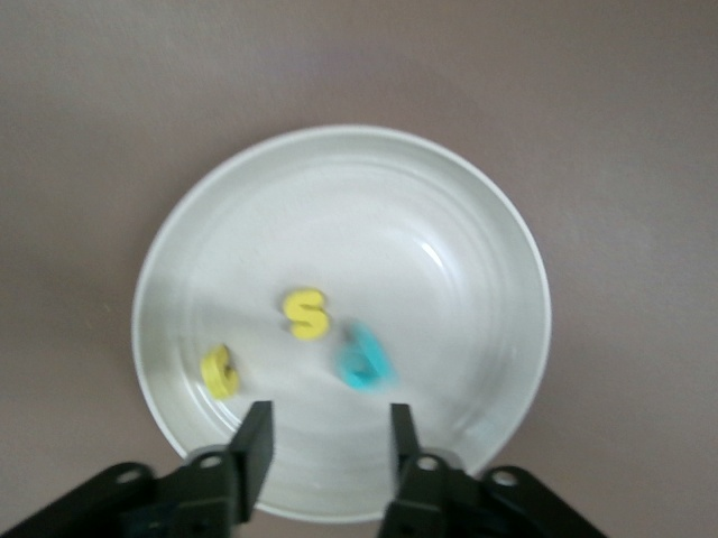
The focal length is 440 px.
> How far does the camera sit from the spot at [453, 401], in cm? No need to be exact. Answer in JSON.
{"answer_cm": 24}
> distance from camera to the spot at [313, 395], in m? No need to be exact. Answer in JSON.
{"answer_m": 0.23}
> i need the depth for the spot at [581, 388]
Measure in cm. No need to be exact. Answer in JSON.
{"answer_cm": 26}
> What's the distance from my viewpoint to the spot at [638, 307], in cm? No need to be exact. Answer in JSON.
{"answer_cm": 25}
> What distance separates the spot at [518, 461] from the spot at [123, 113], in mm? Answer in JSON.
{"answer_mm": 284}
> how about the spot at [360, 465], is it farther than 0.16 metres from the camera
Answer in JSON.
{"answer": true}
